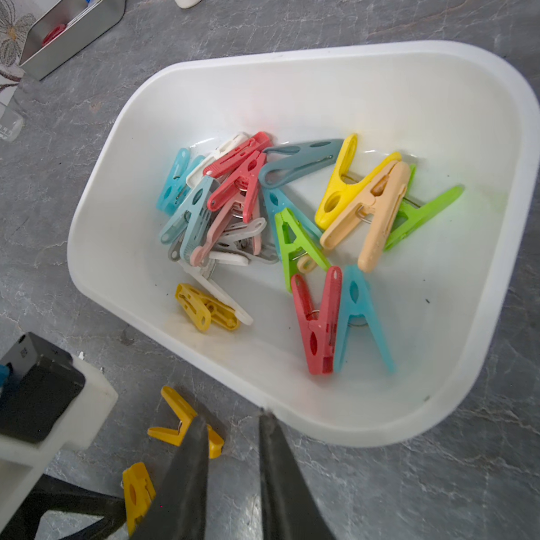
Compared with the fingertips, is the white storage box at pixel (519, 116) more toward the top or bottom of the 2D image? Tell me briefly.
The white storage box at pixel (519, 116) is closer to the top edge than the fingertips.
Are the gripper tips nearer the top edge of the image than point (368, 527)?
Yes.
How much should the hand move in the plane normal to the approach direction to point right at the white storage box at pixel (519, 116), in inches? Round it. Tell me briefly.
Go 4 in right and 3 in up.
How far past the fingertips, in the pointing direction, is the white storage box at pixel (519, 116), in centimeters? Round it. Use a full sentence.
The approach depth from the fingertips to the white storage box at pixel (519, 116) is about 6 cm.
